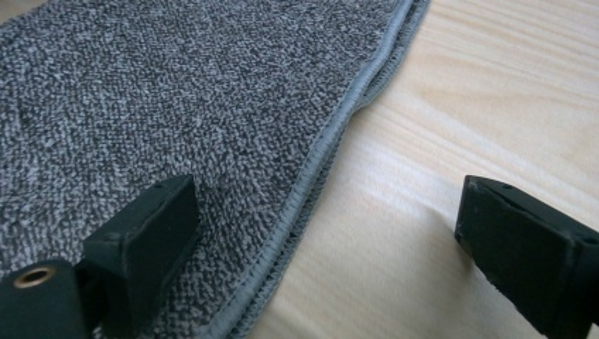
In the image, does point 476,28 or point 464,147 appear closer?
point 464,147

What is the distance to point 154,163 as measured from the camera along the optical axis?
0.309ft

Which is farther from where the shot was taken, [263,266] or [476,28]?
[476,28]

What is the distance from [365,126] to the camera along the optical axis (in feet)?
0.39

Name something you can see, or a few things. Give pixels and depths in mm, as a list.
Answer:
- towel (177, 91): 106 mm
- bench (495, 85): 128 mm

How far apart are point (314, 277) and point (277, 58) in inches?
3.12

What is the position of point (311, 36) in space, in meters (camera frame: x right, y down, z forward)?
(0.005, -0.054, 0.124)

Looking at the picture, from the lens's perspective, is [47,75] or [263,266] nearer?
[263,266]

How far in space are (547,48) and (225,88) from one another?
0.471 feet

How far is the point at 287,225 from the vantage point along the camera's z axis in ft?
0.28

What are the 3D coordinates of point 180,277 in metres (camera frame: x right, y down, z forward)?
(-0.031, 0.028, 0.080)

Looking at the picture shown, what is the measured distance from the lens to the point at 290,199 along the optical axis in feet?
0.29

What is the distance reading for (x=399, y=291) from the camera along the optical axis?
0.09 metres

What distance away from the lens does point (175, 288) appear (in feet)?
0.26

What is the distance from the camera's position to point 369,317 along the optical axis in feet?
0.29

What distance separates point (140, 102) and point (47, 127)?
0.098ft

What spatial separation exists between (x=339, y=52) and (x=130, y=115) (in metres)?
0.08

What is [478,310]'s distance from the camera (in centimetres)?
9.0
